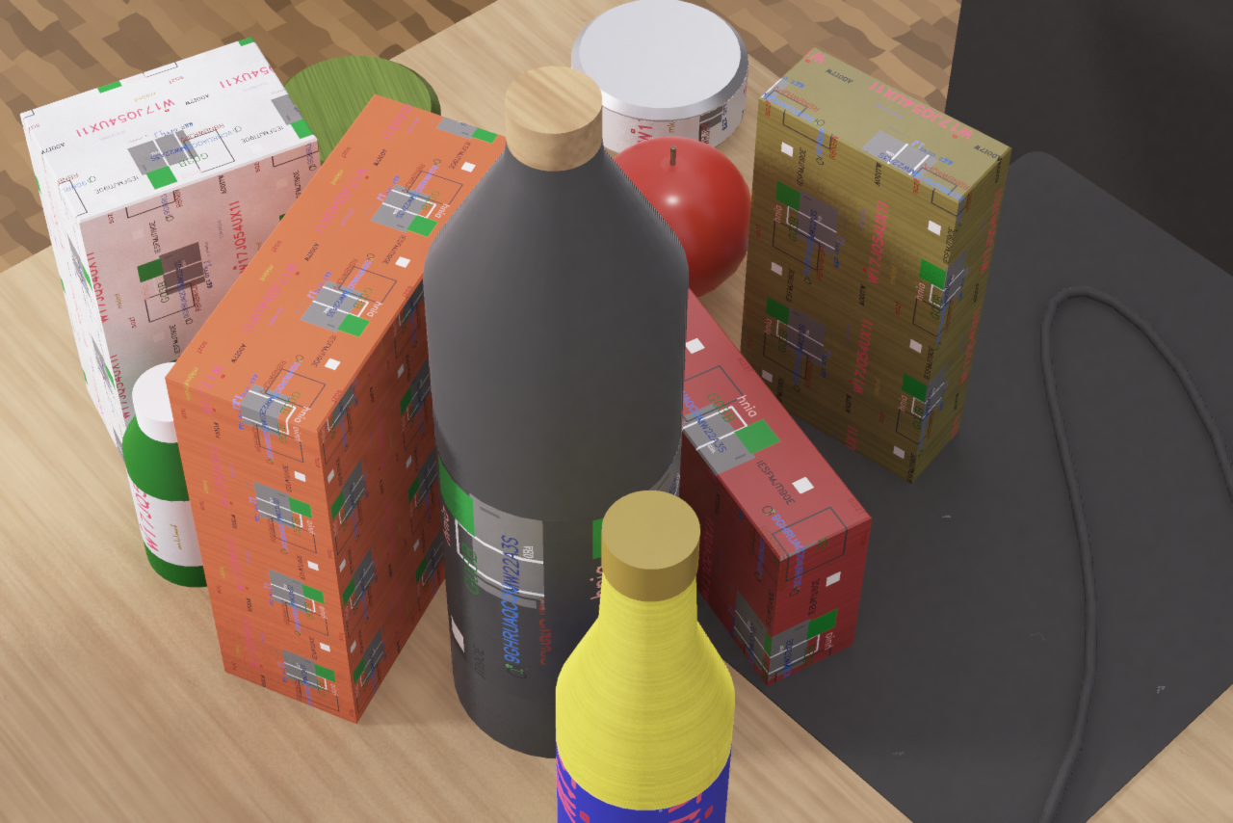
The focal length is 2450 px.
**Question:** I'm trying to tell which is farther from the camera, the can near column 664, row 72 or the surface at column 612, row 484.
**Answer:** the can near column 664, row 72

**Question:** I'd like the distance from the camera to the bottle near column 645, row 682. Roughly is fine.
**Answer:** 78cm

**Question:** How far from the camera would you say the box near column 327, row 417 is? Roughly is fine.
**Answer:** 83cm

